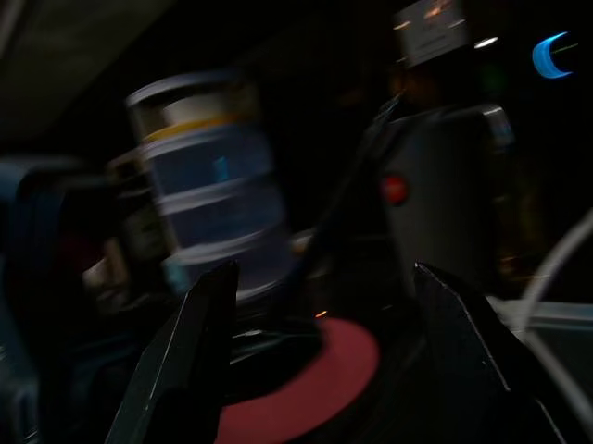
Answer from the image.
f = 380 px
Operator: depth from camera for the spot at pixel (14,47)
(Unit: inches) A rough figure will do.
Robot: roughly 33 inches
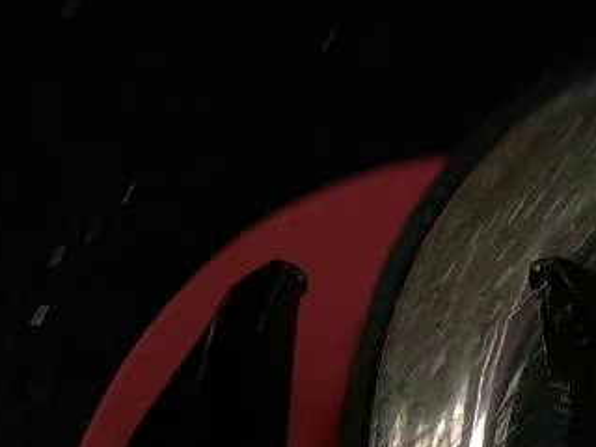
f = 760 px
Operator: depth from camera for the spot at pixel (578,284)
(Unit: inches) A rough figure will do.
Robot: roughly 4 inches
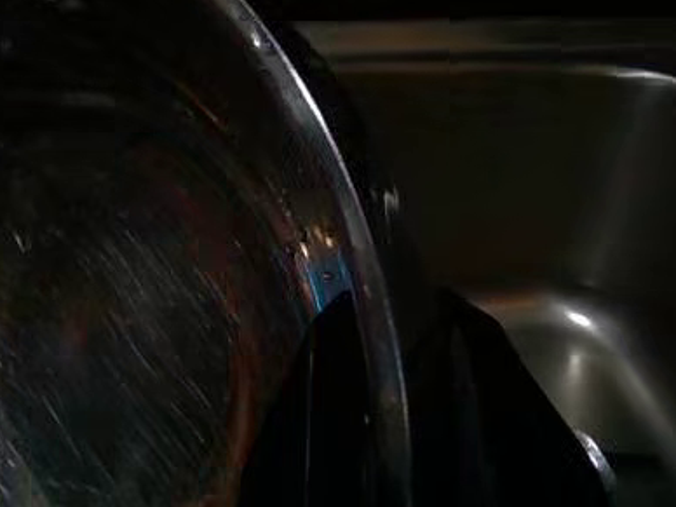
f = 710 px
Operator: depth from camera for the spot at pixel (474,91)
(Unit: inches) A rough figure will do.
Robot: roughly 15 inches
